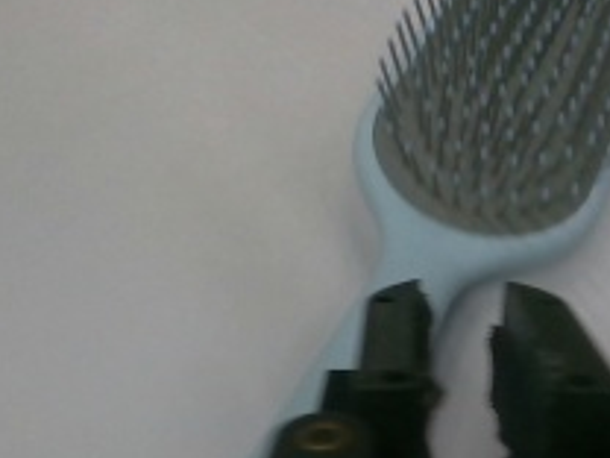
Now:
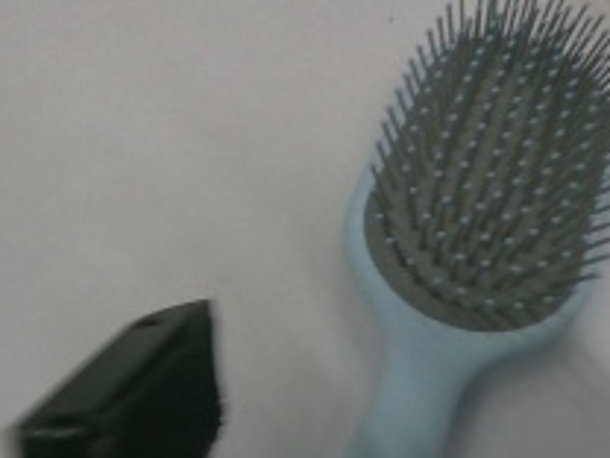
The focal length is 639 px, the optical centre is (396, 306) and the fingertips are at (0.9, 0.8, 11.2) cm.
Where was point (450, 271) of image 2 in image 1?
[452, 171]
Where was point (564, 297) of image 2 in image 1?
[569, 209]
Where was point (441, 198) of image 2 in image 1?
[450, 99]
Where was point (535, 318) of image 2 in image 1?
[537, 226]
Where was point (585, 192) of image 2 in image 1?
[597, 101]
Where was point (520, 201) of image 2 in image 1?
[530, 107]
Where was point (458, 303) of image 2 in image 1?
[459, 205]
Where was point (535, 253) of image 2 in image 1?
[541, 160]
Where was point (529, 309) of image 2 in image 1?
[530, 216]
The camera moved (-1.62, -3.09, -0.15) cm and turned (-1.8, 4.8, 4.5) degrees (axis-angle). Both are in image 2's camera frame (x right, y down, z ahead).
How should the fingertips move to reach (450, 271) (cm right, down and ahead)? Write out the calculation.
Match in image 1: (452, 171)
Lens distortion: small
Corrected for the turn = (452, 171) rotated by (1.8, -4.8, -4.5) degrees = (387, 148)
Disparity in y = 148 - 271 = -123 px
Pixels from centre = 148 - 306 = -158 px
Depth = (focal length * move down - pixels from centre * move ahead) / disparity = (639 * (-3.09) - (-158) * (-0.15)) / (-123) = (-1974.51 - 23.7) / (-123) = -1998.21 / (-123) = 16.2 cm
Right of the camera = (x - centre x) * depth / focal length = (450 - 396) * 16.2 / 639 = 1.4 cm
Down from the camera = (y - centre y) * depth / focal length = (271 - 306) * 16.2 / 639 = -0.9 cm
Offset = (right, down, depth) - fingertips = (1.4, -0.9, 16.2) - (0.9, 0.8, 11.2) = (0.5, -1.7, 5.0) cm
Between the fingers? no
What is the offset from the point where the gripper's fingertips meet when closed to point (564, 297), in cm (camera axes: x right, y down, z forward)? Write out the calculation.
Match in image 1: (569, 209)
Lens distortion: small
Corrected for the turn = (569, 209) rotated by (1.8, -4.8, -4.5) degrees = (505, 179)
Disparity in y = 179 - 297 = -118 px
Pixels from centre = 179 - 306 = -127 px
Depth = (focal length * move down - pixels from centre * move ahead) / disparity = (639 * (-3.09) - (-127) * (-0.15)) / (-118) = (-1974.51 - 19.05) / (-118) = -1993.56 / (-118) = 16.9 cm
Right of the camera = (x - centre x) * depth / focal length = (564 - 396) * 16.9 / 639 = 4.4 cm
Down from the camera = (y - centre y) * depth / focal length = (297 - 306) * 16.9 / 639 = -0.2 cm
Offset = (right, down, depth) - fingertips = (4.4, -0.2, 16.9) - (0.9, 0.8, 11.2) = (3.5, -1.0, 5.7) cm
Between the fingers? no
